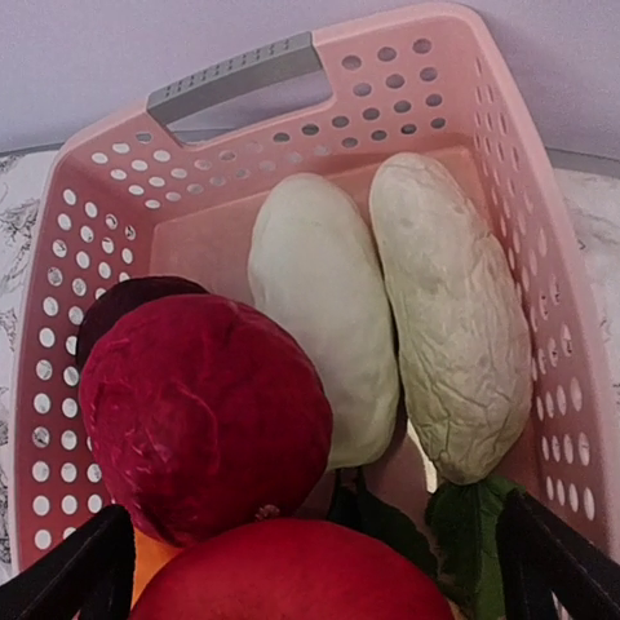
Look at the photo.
fingertip-to-red fruit at 206,407 lateral offset ... Left by 22 millimetres.
the basket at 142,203 distance along gripper axis ... 181 millimetres.
lateral gap from the fingertips to the basket ... Left by 95 millimetres.
forward TCP travel left to the red fruit at 206,407 ... 10 millimetres.
